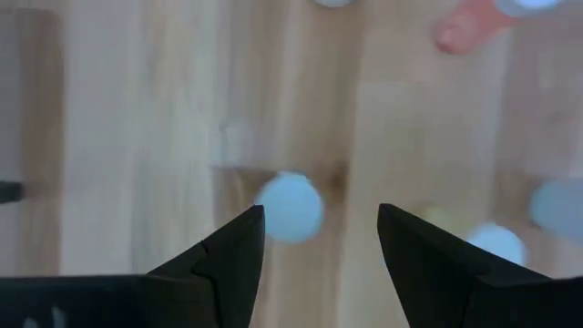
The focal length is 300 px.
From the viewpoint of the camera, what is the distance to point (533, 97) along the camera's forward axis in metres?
0.176

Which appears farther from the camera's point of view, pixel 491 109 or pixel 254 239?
pixel 491 109

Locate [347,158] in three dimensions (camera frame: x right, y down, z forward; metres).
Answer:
(0.032, -0.005, 0.179)

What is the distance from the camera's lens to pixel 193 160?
0.179m

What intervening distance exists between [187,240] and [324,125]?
0.361 ft

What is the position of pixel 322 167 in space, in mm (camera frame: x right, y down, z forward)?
(17, 0, 179)

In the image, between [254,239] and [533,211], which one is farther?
[533,211]

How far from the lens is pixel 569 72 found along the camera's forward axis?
17.4 centimetres

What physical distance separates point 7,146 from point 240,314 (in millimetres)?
199

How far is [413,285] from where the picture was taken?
0.267 feet

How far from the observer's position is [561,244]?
0.181m

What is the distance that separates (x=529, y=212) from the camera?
0.180 metres

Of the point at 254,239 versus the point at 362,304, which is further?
the point at 362,304

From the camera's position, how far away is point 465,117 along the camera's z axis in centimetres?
17.7

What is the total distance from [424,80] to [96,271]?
0.234 m

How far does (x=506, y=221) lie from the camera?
0.592 feet
